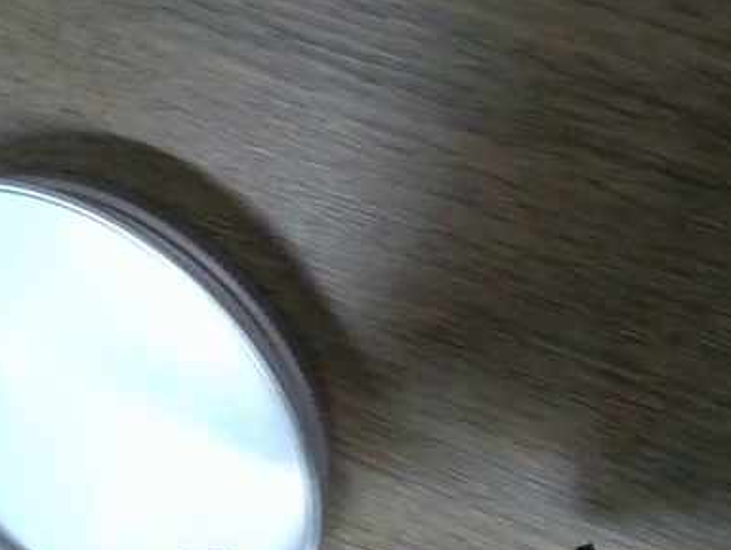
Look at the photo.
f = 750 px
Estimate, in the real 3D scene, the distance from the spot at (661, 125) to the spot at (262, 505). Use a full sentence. A string stretched from the spot at (661, 125) to the spot at (262, 505) would measure 7.8 centimetres.
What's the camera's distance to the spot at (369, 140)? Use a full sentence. The spot at (369, 140) appears at a camera distance of 9.1 centimetres.
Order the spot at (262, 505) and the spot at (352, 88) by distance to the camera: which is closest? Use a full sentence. The nearer to the camera, of the spot at (262, 505) and the spot at (352, 88), is the spot at (352, 88).
